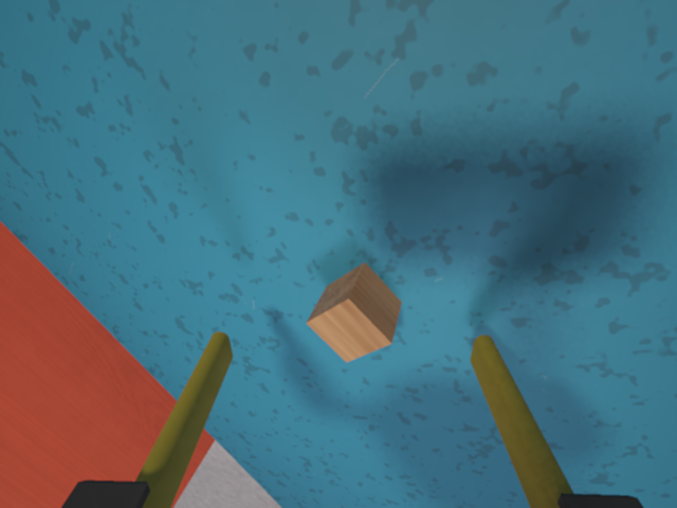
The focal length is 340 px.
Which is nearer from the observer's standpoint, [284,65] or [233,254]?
[284,65]

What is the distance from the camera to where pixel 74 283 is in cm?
22.1

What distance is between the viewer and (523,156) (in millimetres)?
103

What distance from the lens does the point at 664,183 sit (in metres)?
0.10

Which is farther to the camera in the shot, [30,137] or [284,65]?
[30,137]

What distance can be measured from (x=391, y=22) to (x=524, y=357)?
0.13 metres

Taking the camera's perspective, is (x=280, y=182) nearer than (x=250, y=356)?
Yes

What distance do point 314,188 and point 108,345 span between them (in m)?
0.54

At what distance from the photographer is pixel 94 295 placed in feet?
0.73

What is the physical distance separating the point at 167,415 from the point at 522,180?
632 mm

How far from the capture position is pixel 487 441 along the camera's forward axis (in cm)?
17.9

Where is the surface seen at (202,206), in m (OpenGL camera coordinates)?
(-0.061, 0.021, -0.153)

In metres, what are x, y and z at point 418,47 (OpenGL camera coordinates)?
(0.023, 0.059, -0.097)

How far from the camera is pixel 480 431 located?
176mm

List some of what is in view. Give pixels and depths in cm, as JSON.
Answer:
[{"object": "block", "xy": [357, 313], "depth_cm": 12.5}]

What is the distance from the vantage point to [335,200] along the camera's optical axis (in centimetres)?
13.1

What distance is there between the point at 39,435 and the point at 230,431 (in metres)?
0.34

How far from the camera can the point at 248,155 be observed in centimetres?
13.2
